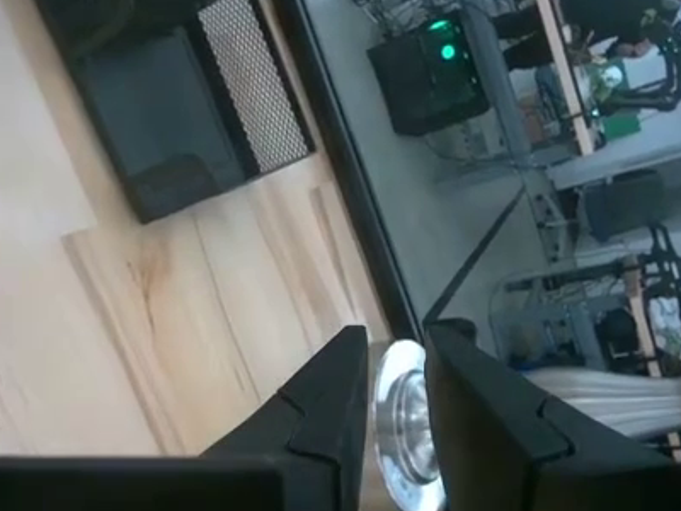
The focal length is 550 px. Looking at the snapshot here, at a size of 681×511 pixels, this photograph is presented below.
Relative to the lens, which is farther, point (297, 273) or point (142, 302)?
point (297, 273)

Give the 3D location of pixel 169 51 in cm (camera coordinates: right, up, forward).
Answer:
(-9.7, 11.5, 31.1)

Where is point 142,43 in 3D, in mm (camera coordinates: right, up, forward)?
(-106, 113, 292)

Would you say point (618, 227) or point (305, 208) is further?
point (618, 227)

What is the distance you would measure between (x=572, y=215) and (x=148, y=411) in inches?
210.12

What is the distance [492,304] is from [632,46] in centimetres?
165.4

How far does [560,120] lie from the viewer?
296.3 cm

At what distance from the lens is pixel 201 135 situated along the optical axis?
1.047 ft

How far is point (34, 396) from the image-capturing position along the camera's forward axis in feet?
0.685

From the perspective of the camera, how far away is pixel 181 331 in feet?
0.910

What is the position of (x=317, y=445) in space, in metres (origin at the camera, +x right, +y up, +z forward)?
(-0.003, -0.021, 0.061)

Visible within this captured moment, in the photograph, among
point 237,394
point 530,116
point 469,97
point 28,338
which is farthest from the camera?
point 530,116

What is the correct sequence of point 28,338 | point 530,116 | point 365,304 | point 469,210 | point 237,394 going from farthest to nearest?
point 469,210 > point 530,116 > point 365,304 > point 237,394 > point 28,338

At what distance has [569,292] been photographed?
3.545 m

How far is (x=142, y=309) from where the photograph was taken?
25.9cm

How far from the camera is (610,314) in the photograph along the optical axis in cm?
327.8

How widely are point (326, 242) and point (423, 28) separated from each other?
96.30 inches

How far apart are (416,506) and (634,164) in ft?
15.446

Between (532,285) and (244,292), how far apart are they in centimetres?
372.2

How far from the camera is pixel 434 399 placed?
3.76 inches

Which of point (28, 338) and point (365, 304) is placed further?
point (365, 304)

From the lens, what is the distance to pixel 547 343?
349.5cm

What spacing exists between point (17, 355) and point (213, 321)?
0.105 m
